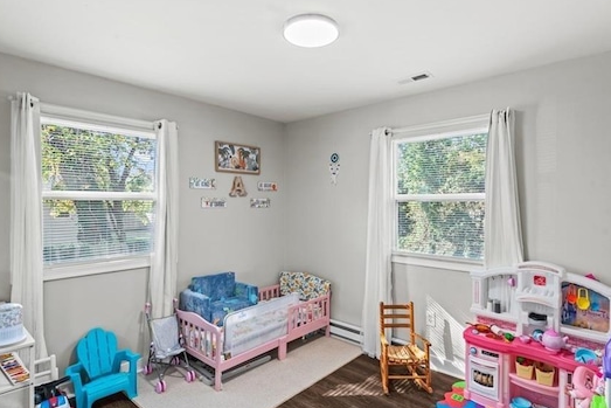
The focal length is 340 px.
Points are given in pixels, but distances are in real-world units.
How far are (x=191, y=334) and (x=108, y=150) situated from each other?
1798 mm

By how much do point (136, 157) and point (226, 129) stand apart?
1005 mm

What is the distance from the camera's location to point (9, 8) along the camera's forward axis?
6.37 ft

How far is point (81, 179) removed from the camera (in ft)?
9.60

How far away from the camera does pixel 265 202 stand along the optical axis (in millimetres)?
4298

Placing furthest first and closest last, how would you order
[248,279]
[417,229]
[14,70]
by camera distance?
[248,279]
[417,229]
[14,70]

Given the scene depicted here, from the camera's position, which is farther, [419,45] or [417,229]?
[417,229]

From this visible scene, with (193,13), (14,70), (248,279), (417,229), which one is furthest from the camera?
(248,279)

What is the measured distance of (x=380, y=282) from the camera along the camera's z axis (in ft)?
11.2

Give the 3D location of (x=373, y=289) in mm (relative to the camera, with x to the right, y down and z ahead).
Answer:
(705, 880, 3476)

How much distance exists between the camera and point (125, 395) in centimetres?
278

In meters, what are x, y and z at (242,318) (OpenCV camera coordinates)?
(-0.55, 1.01, 3.03)

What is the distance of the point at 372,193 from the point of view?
3480 millimetres

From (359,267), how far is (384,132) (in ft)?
4.86

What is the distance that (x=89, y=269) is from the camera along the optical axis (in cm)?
290

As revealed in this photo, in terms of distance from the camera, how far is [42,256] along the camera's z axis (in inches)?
103

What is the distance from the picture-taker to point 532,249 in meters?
2.61

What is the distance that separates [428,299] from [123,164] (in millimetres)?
3088

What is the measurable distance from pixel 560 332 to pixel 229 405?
2.48 metres

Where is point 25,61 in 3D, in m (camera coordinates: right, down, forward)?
(-2.05, -1.05, 2.60)

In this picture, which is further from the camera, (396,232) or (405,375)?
(396,232)

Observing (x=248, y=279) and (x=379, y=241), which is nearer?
(x=379, y=241)

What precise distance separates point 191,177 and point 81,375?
1891mm
